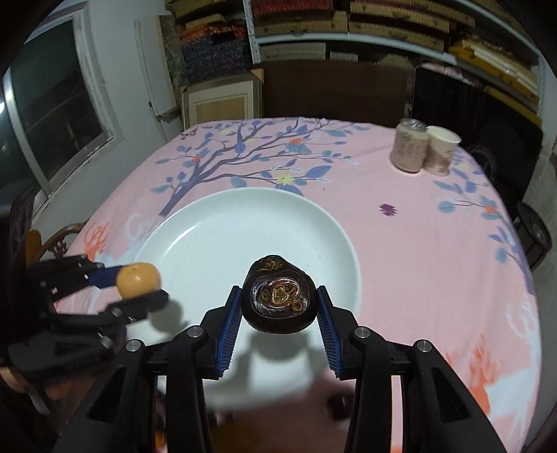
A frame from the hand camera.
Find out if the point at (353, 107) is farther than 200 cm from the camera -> no
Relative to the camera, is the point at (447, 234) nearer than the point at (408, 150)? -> yes
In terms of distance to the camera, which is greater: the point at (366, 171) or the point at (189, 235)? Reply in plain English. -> That's the point at (366, 171).
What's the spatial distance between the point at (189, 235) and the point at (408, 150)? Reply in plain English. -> Roughly 38.1 cm in a straight line.
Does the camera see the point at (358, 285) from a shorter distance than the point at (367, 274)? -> yes
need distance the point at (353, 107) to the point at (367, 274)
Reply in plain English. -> Estimated: 113.1 cm.
